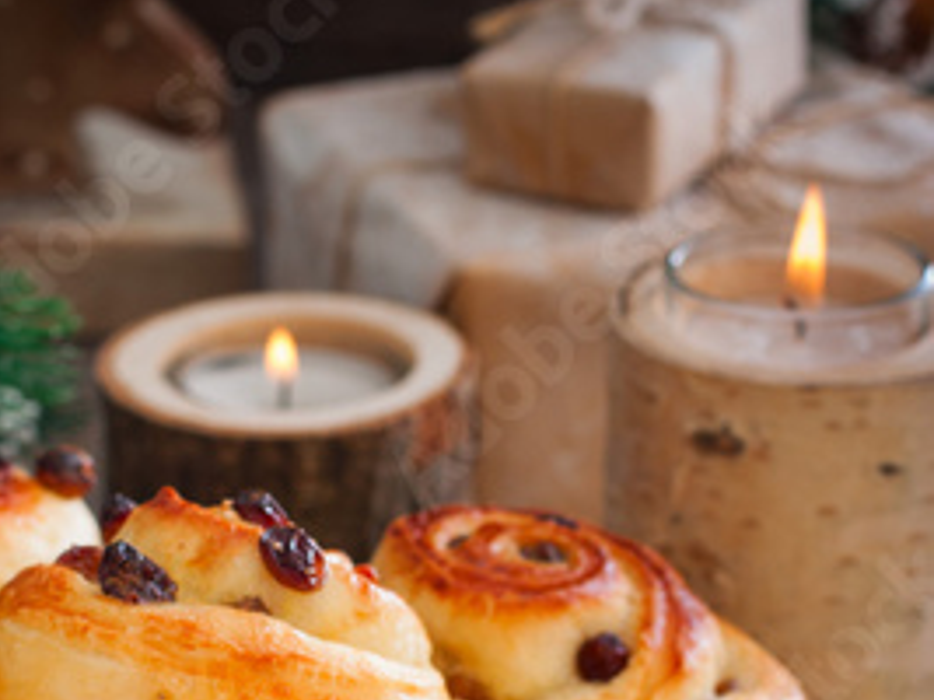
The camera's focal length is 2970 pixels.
<question>Please report the distance between the lens and the glass candle holder @ column 781, row 327.
[A] 378 mm [B] 865 mm [C] 572 mm</question>
<answer>[C] 572 mm</answer>
<question>Distance of the kraft paper gift box @ column 463, row 267 from the lens?
[A] 2258 mm [B] 1060 mm [C] 726 mm [D] 1547 mm</question>
<answer>[C] 726 mm</answer>
